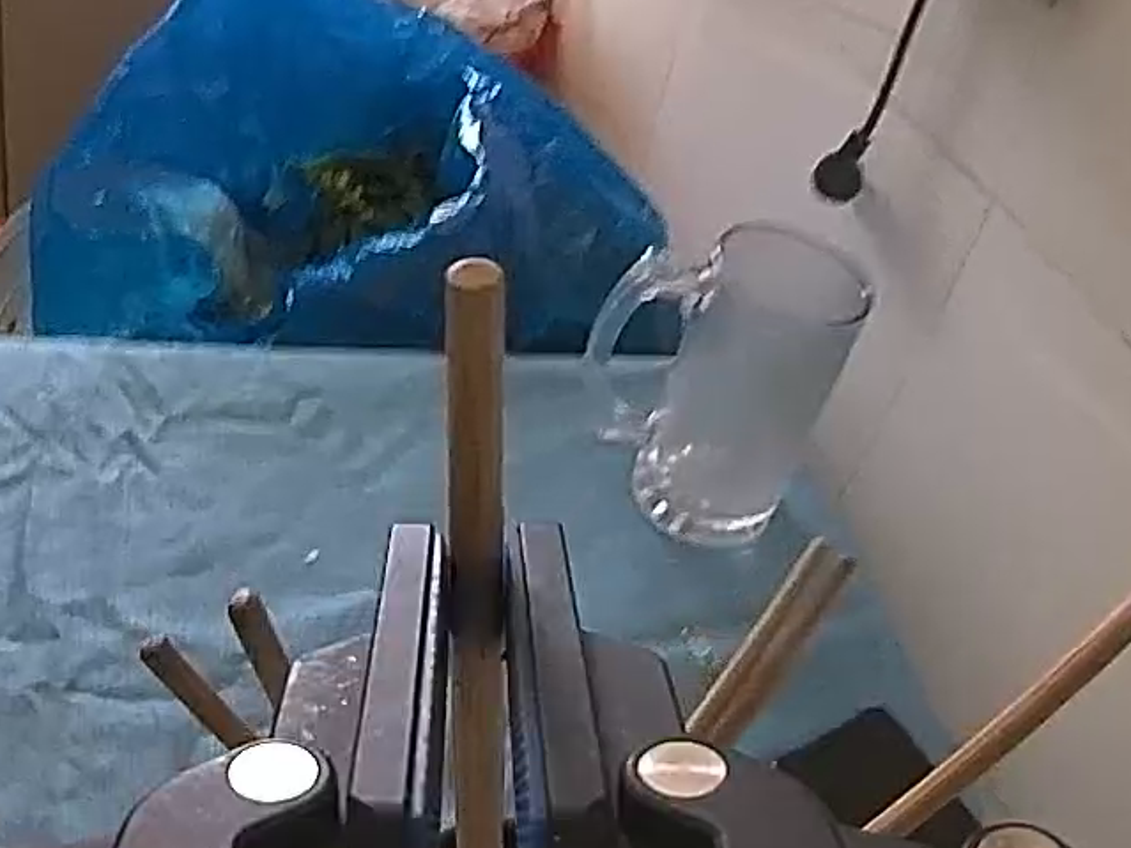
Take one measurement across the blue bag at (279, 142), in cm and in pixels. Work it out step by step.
Actual span ≈ 39.7 cm
Edges: (73, 135), (605, 154)
Apparent span = √((605 - 73)² + (154 - 135)²) = 532 px
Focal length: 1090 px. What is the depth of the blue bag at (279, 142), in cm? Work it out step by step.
Distance = focal length × actual span / apparent span = 1090 × 39.7 / 532 = 81.3 cm
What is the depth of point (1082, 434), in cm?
53.0
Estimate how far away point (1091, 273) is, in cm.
52.8
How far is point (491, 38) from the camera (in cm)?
126.1
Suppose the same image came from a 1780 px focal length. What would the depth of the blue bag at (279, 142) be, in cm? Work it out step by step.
Distance = focal length × actual span / apparent span = 1780 × 39.7 / 532 = 132.8 cm
